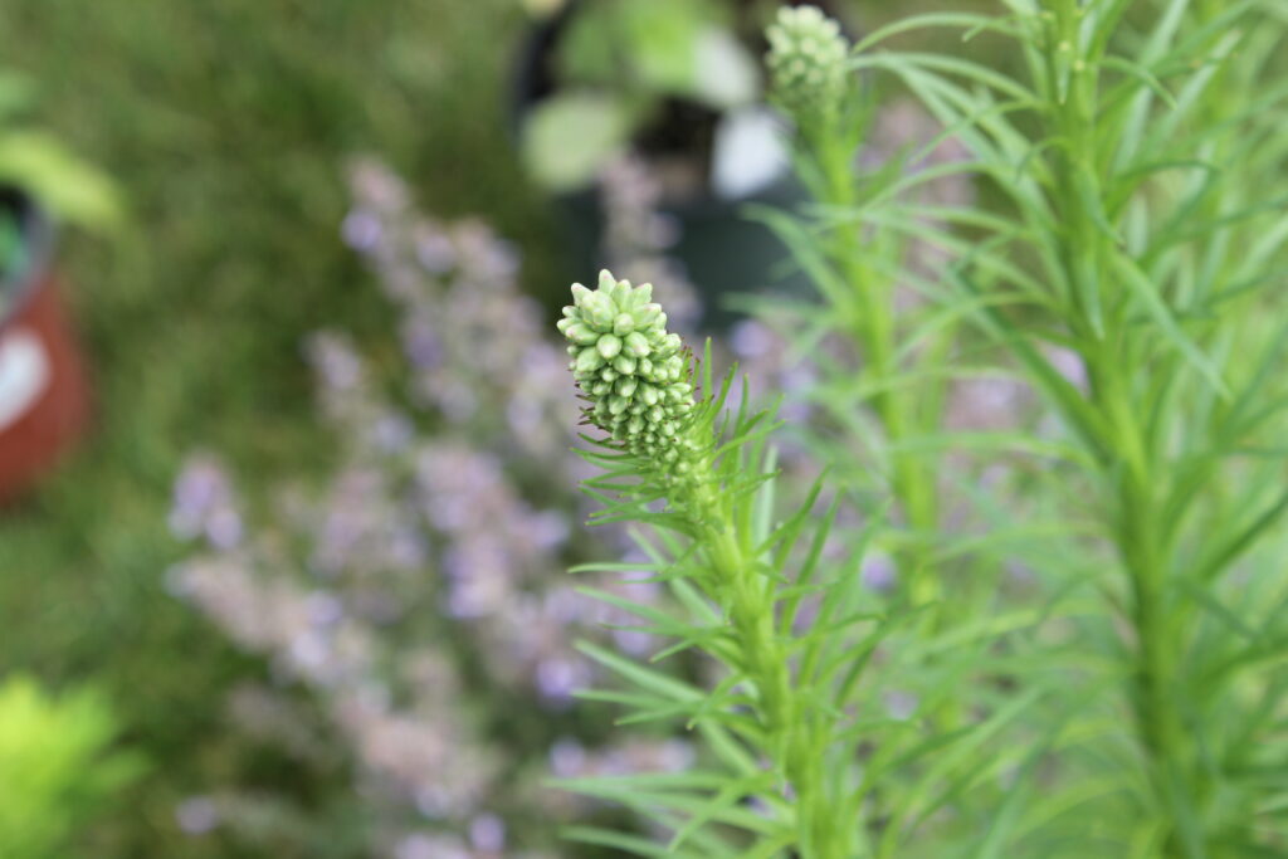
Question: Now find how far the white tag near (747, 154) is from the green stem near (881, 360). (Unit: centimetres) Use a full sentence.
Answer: Going straight from the green stem near (881, 360) to the white tag near (747, 154) covers 49.5 cm.

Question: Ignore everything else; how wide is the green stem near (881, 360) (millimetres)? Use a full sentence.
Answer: The breadth of the green stem near (881, 360) is about 9 mm.

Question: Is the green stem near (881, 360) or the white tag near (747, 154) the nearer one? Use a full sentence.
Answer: Of the green stem near (881, 360) and the white tag near (747, 154), the lower depth value goes to the green stem.

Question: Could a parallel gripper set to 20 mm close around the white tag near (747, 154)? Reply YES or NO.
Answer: NO

